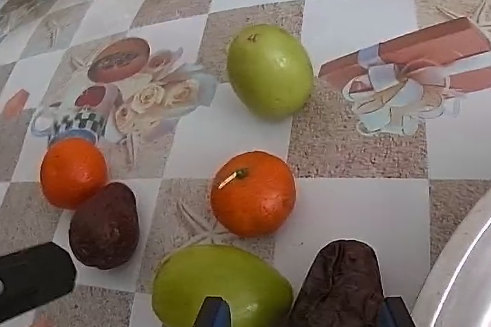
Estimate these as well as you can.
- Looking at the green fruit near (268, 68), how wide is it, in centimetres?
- 3.7 cm
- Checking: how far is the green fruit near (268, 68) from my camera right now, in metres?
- About 0.176 m from the camera.
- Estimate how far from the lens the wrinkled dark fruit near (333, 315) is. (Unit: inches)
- Looks like 5.3 in.
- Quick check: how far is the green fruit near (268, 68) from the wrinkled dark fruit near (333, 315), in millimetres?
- They're about 106 mm apart.
